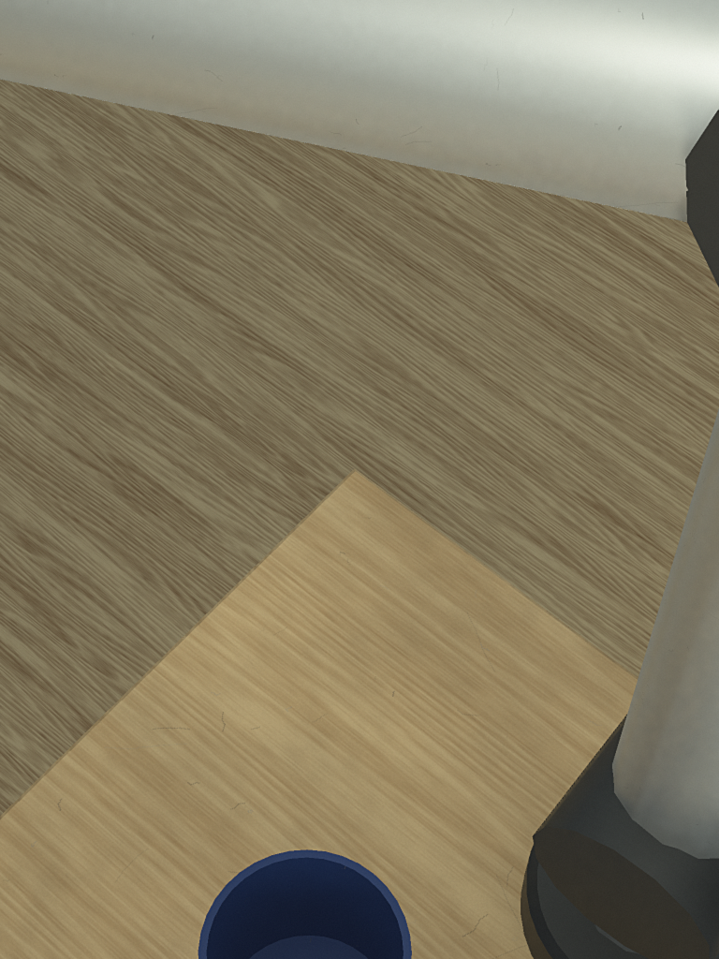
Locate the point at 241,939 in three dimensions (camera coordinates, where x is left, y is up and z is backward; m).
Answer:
(0.046, -0.180, -0.728)

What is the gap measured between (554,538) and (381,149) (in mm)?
1512

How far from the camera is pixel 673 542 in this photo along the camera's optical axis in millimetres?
1891

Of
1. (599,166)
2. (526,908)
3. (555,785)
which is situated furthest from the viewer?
(555,785)

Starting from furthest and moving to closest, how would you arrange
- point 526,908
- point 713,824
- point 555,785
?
point 555,785, point 526,908, point 713,824

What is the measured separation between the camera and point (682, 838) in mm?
622

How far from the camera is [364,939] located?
0.740 meters

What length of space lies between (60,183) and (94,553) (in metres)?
0.489

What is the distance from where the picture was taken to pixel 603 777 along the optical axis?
2.153 ft

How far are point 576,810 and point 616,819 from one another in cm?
1.7

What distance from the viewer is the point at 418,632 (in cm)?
83.8

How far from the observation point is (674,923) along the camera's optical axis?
0.641 meters

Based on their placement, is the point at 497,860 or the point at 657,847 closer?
the point at 657,847

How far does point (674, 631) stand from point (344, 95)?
8.44 inches

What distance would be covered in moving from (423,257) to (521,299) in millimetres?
122

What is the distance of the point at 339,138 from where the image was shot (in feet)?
1.311

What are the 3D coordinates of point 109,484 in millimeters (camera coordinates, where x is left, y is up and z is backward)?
(258, -5, -1919)

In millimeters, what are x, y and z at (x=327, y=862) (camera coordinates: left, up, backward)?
(12, -141, -685)

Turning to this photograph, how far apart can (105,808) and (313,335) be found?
126.4cm

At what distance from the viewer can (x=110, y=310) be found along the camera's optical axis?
2035mm

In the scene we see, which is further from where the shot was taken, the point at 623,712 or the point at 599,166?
the point at 623,712

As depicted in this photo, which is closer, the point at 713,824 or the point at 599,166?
the point at 599,166

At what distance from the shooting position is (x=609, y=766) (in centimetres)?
65.9
